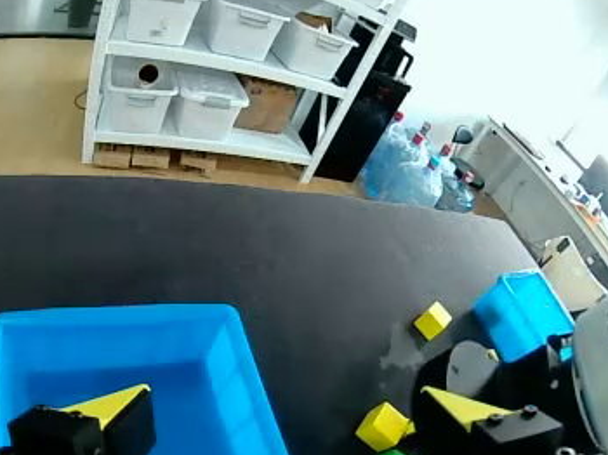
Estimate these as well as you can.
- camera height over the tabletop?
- 276 millimeters
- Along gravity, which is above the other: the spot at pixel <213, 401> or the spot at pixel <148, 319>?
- The spot at pixel <148, 319>
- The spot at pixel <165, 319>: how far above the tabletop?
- 66 millimeters
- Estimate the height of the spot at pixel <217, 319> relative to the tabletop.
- 65 millimeters
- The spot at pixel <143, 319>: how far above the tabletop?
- 65 millimeters
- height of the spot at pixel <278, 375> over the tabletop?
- 0 millimeters
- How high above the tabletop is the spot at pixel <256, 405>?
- 64 millimeters
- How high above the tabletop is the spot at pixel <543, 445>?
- 233 millimeters
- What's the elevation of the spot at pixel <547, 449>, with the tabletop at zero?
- 233 millimeters
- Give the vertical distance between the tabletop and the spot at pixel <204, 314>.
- 68 millimeters
